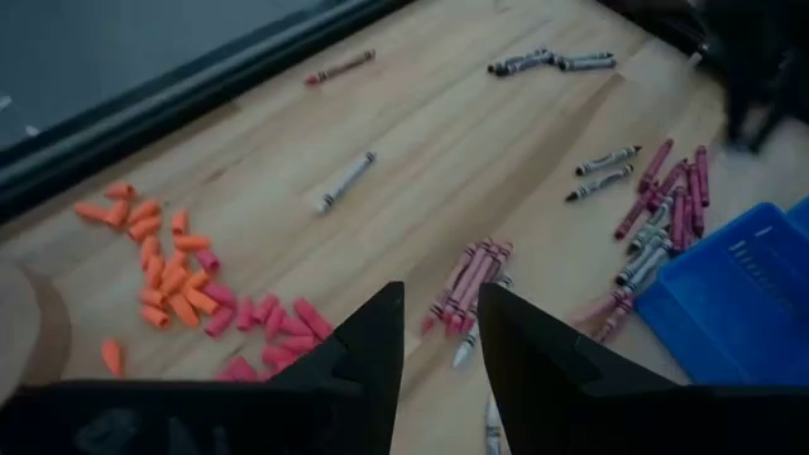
Question: Is the blue basket at (x=723, y=309) located at the right of the gripper, in this picture?
Answer: Yes

Question: Which would be closer to the fingertips, the red crayon at (x=641, y=202) or the pink crayon at (x=664, y=151)?
Answer: The red crayon

Question: Sideways, where's the grey crayon at (x=330, y=197) compared to the fingertips in inches?
Answer: Left 3.1 in

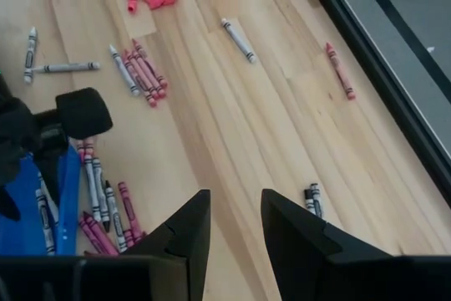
Question: Is the grey crayon at (x=241, y=44) located at the right of the gripper, in this picture?
Answer: Yes

Question: Sideways, where's the magenta crayon at (x=93, y=224) compared to the fingertips in inches?
Answer: Left 5.8 in

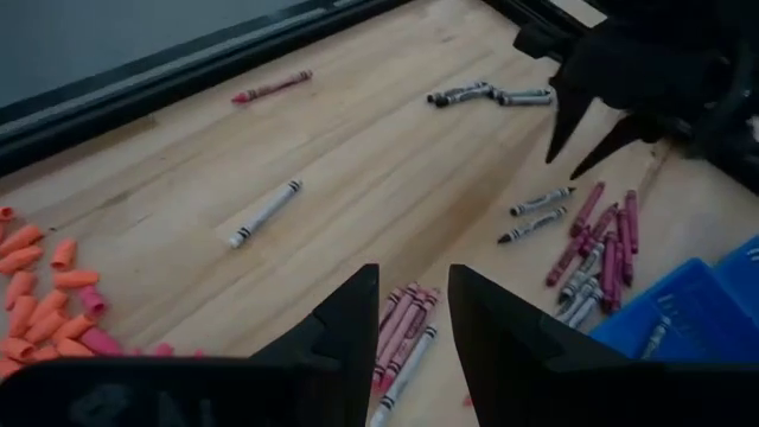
Question: Is the pink crayon at (x=425, y=313) located at the right of the gripper, in this picture?
Answer: Yes

Question: Sideways, where's the blue basket at (x=707, y=298) compared to the fingertips in inches?
Answer: Right 10.5 in

